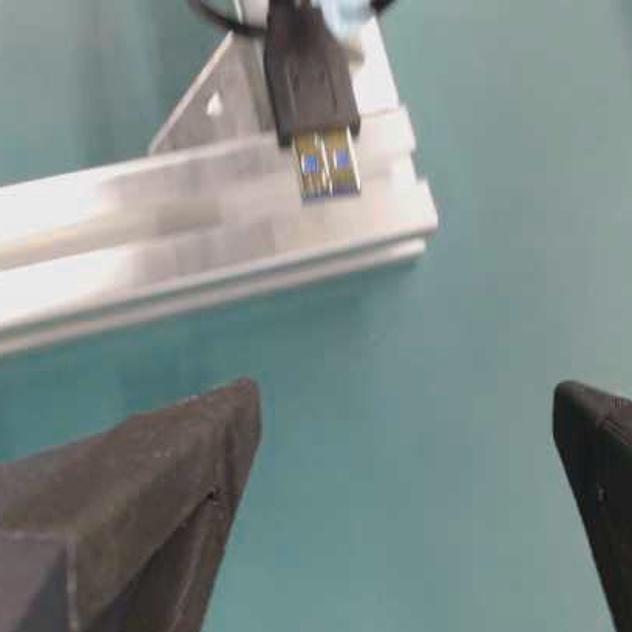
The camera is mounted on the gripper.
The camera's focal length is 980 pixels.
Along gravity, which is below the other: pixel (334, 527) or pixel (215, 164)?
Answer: Of pixel (334, 527) and pixel (215, 164), pixel (334, 527) is lower.
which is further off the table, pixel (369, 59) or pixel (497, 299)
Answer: Of pixel (369, 59) and pixel (497, 299), pixel (369, 59) is higher.
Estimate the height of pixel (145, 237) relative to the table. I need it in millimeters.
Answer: Measured up from the table, pixel (145, 237) is at 26mm.
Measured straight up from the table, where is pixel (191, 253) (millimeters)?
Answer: Pixel (191, 253) is 29mm above the table.
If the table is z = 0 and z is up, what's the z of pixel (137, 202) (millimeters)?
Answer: Relative to the table, the height of pixel (137, 202) is 28mm.
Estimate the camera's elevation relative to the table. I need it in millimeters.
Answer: The camera is 243mm above the table.
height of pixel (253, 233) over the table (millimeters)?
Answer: Pixel (253, 233) is 29mm above the table.
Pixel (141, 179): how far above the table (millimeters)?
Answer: Relative to the table, the height of pixel (141, 179) is 28mm.
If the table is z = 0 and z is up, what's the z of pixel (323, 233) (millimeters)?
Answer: Pixel (323, 233) is 29mm above the table.
